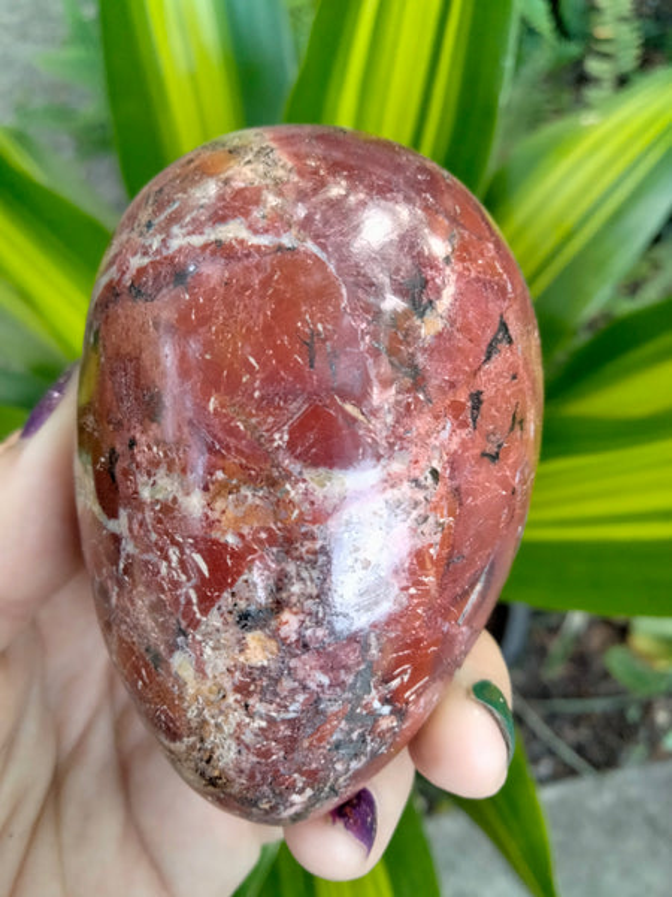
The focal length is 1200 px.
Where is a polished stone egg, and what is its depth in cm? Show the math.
Location: (303, 455)
Endpoints: (268, 820), (327, 132)
Size in the image = √((327 − 268)² + (820 − 132)²) = 691 px
Physical size ≈ 8.8 cm
Distance = focal length × physical size / size in the image = 1200 × 8.8 / 691 = 15.3 cm
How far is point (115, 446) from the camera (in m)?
0.155
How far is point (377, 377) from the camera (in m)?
0.149
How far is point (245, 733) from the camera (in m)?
0.156
